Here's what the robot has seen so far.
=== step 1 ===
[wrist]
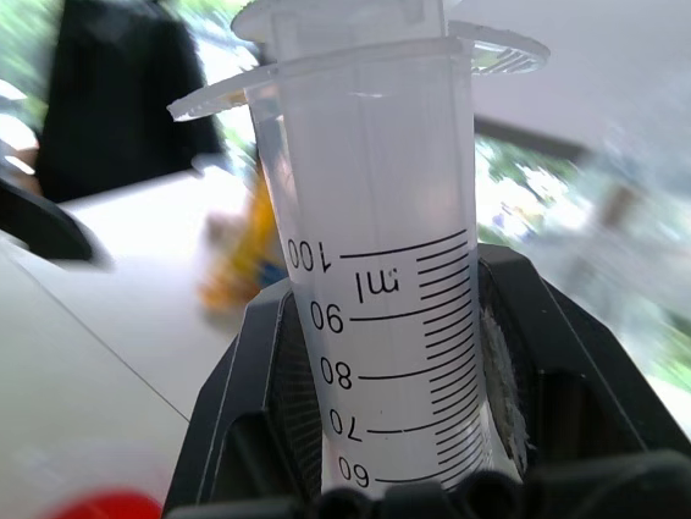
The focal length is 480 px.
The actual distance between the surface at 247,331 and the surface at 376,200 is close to 2.9 centimeters.
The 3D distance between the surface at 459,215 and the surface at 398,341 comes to 2.2 centimeters.
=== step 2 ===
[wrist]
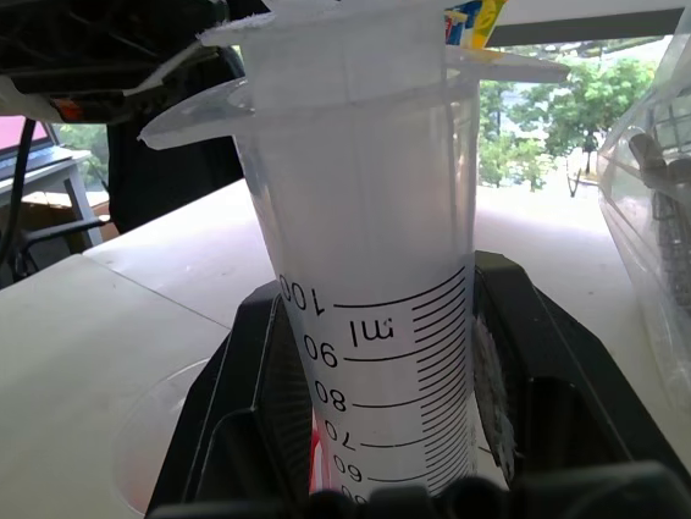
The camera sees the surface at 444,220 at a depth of 6.9 centimeters.
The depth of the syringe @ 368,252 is 6.7 centimeters.
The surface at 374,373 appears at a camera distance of 7.6 centimeters.
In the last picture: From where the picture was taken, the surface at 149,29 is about 11.8 centimeters away.
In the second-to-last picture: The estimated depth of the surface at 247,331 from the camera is 7.7 centimeters.
